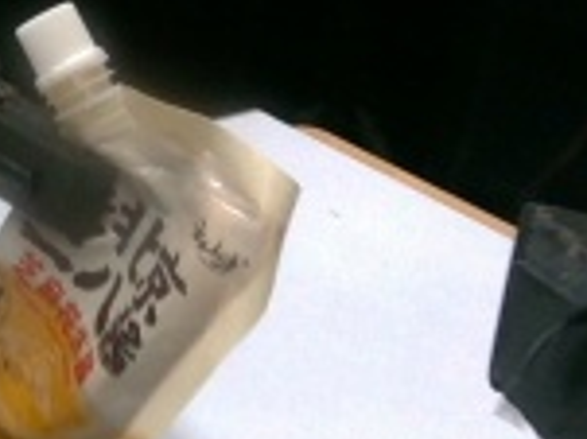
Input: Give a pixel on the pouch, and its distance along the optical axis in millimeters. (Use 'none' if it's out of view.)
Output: (118,308), 221 millimeters
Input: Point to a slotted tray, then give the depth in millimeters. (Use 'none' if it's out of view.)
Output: none
